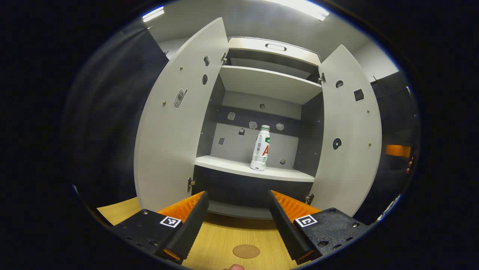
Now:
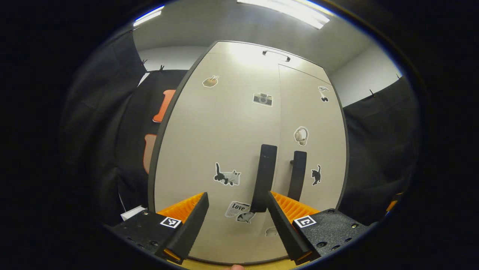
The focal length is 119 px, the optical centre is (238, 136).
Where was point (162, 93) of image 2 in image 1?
hidden
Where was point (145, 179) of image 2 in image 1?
hidden
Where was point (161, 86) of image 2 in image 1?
hidden
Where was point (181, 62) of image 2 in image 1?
hidden
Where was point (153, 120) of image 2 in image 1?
hidden
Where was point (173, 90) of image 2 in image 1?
hidden
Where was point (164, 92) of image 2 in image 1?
hidden
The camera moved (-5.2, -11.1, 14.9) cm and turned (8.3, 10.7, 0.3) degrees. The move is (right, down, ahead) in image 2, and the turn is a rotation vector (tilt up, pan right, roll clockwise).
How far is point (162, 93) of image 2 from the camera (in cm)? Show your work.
Match in image 1: hidden, so can't triangulate
Depth ≈ 71.5 cm
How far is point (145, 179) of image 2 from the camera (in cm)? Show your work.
Match in image 1: hidden, so can't triangulate
Depth ≈ 59.0 cm
